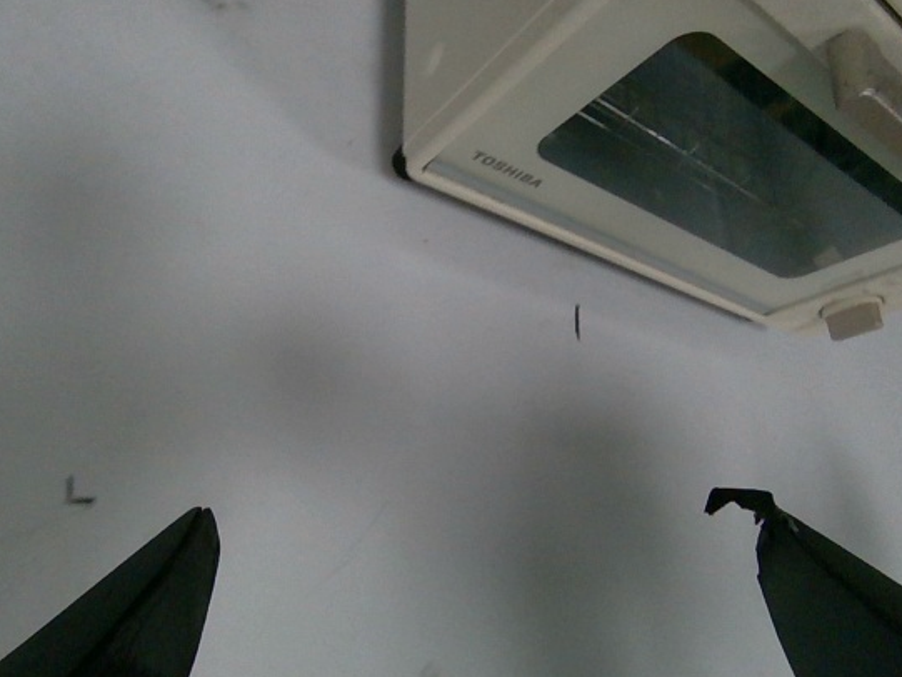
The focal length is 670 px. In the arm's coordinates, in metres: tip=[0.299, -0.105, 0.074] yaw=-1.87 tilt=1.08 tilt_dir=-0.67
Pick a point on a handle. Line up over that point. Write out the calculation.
Handle: at (876, 95)
Where the gripper would land: (166, 599)
Error right in the picture ≈ 0.136 m
Error up in the picture ≈ 0.143 m
Picture right, in the arm's axes = (cos(yaw), sin(yaw)) = (cos(-1.87), sin(-1.87)) = (-0.295, -0.956)
Picture up, in the arm's axes = (-sin(yaw), cos(yaw)) = (0.956, -0.295)
Move = error right * picture right + error up * picture up = 0.136 * (-0.295, -0.956) + 0.143 * (0.956, -0.295) = (0.097, -0.172) m
Target = tip + move = (0.299, -0.105) + (0.097, -0.172) = (0.396, -0.277) m
Length of the move = sqrt(0.097^2 + (-0.172)^2) = 0.197 m
Lined up already (within 0.02 m)? 0.197 >= 0.02, so no
